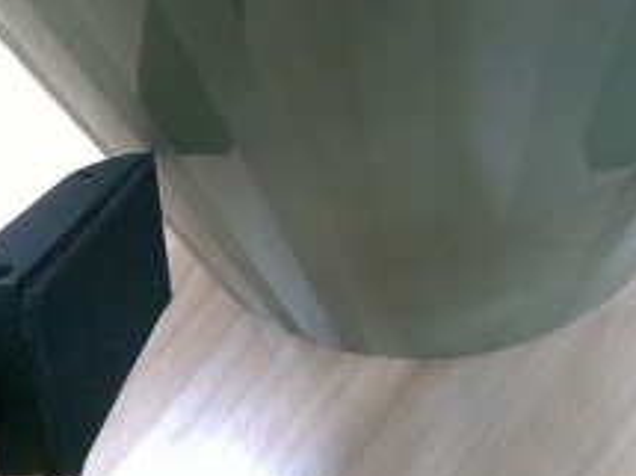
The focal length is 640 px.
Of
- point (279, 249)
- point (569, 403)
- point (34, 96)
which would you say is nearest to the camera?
point (279, 249)

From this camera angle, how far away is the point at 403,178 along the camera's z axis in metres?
0.098

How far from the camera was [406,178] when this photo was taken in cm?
9.8

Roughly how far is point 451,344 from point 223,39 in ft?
0.322

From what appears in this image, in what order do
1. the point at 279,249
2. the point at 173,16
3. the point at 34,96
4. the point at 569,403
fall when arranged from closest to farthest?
1. the point at 173,16
2. the point at 279,249
3. the point at 569,403
4. the point at 34,96

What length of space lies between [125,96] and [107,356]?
0.114 ft

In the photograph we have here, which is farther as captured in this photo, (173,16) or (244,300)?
(244,300)

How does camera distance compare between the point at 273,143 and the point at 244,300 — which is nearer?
the point at 273,143

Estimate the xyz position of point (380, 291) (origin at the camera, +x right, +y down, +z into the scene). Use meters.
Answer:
(0.013, 0.011, 0.131)

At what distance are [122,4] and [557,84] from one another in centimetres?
5.7

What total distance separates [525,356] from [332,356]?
4.8cm

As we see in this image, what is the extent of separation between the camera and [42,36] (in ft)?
0.315

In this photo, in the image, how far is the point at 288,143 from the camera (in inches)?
3.72

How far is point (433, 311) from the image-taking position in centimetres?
13.8

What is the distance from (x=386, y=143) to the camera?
0.091 metres

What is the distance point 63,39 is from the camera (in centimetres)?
9.3

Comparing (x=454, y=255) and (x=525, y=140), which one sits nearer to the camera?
(x=525, y=140)

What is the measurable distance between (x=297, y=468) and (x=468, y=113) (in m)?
0.101

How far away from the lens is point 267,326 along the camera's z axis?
0.566 ft

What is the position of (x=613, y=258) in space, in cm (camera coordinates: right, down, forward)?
(6.3, 0.4, 13.1)

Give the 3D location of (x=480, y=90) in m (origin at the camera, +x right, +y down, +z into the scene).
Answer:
(0.021, -0.019, 0.082)

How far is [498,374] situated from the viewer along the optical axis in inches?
6.12

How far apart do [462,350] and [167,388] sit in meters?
0.075
